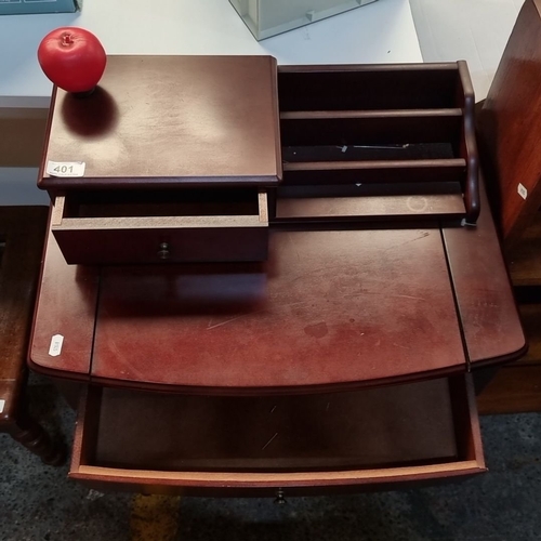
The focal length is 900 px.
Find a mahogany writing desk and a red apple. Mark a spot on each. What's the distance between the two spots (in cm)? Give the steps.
Mahogany writing desk: pixel (277, 314), depth ≈ 109.0 cm
Red apple: pixel (73, 58), depth ≈ 99.6 cm
Gap across the image ≈ 36.7 cm
Depth gap = 109.0 - 99.6 = 9.4 cm
Straight-line distance = √(gap across the image² + depth gap²) = √(36.7² + 9.4²) = 37.9 cm
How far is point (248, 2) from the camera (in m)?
1.241
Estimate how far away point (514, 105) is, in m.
1.111
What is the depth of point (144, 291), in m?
1.101
